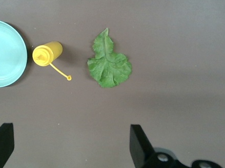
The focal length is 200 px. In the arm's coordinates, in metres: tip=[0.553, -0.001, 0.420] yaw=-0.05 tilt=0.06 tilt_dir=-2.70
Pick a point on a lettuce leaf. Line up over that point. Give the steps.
Lettuce leaf: pixel (108, 64)
Going straight down, the gripper lands at: (88, 56)
Offset right in the picture ≈ 0.055 m
Offset up in the picture ≈ -0.021 m
Picture right, in the arm's axes = (cos(yaw), sin(yaw)) = (cos(-0.05), sin(-0.05)) = (0.999, -0.050)
Picture up, in the arm's axes = (-sin(yaw), cos(yaw)) = (0.050, 0.999)
Move = offset right × picture right + offset up × picture up = 0.055 × (0.999, -0.050) + (-0.021) × (0.050, 0.999) = (0.054, -0.024) m
Goal = tip + move = (0.553, -0.001) + (0.054, -0.024) = (0.607, -0.025) m
Distance to move = √(0.054² + (-0.024)²) = 0.059 m
Lined up already (within 0.02 m)? 0.059 ≥ 0.02, so no
